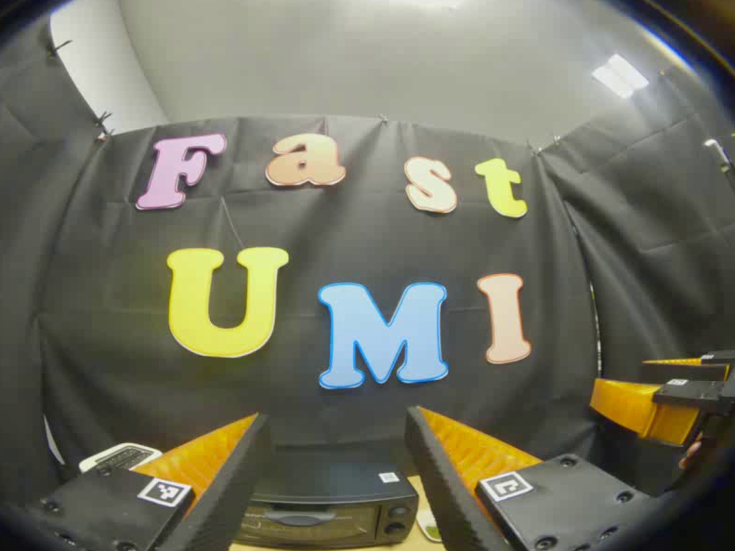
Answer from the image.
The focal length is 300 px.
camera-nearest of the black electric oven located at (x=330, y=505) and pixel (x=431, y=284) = the black electric oven located at (x=330, y=505)
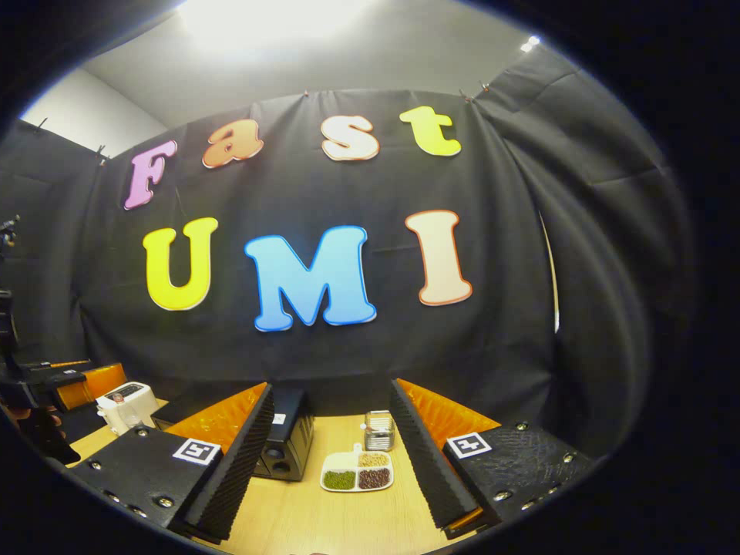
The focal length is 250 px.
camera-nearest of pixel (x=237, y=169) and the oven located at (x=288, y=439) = the oven located at (x=288, y=439)
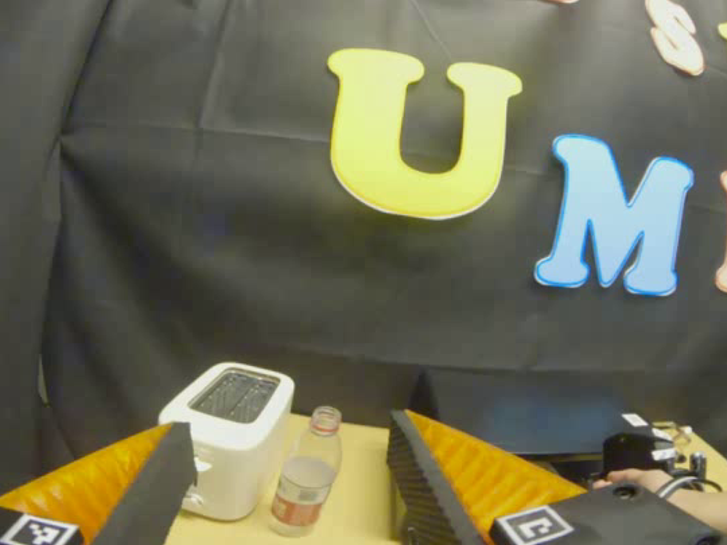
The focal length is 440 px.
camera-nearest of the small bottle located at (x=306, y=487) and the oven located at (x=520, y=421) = the small bottle
